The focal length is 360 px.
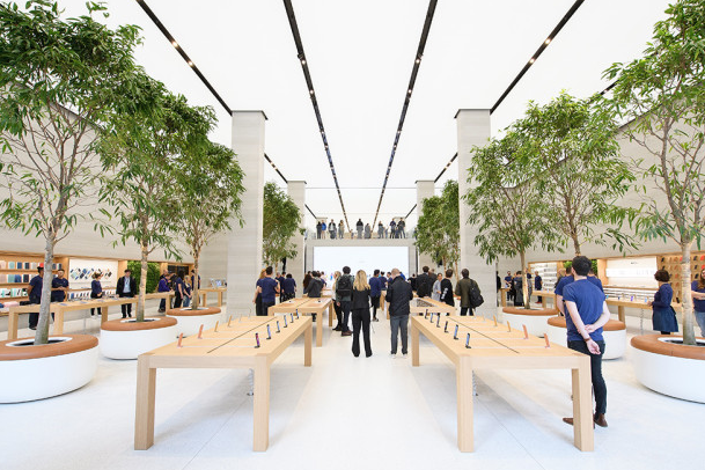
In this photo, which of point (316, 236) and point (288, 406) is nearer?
point (288, 406)

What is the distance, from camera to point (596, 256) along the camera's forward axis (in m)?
12.5

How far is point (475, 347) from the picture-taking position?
3.31 m

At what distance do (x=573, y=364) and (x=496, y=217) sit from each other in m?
5.84

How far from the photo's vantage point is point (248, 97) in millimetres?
11350

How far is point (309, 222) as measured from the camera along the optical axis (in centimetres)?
2403

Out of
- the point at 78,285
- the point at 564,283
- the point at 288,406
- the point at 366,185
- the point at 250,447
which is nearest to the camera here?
the point at 250,447

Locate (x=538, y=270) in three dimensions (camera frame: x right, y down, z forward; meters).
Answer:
(9.01, 1.72, 17.39)

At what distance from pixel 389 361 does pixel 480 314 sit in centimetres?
630

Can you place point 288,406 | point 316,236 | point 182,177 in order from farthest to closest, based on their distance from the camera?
point 316,236
point 182,177
point 288,406

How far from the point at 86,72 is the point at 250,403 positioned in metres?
4.25

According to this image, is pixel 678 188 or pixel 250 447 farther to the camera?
pixel 678 188

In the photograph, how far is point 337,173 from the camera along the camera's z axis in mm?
18705

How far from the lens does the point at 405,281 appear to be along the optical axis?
6.36m

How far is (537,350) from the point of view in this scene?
3.19 m

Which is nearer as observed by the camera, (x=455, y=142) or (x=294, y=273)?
(x=455, y=142)

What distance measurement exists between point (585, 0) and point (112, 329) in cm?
1013

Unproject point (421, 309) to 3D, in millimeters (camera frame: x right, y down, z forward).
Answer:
(1257, 1353, 6518)

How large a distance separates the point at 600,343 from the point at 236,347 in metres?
3.39

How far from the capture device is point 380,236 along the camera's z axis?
25284mm

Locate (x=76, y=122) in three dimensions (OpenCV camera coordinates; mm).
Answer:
(-3515, -1435, 4761)

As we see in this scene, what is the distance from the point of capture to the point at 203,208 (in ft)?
29.7

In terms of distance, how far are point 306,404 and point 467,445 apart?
5.88 feet
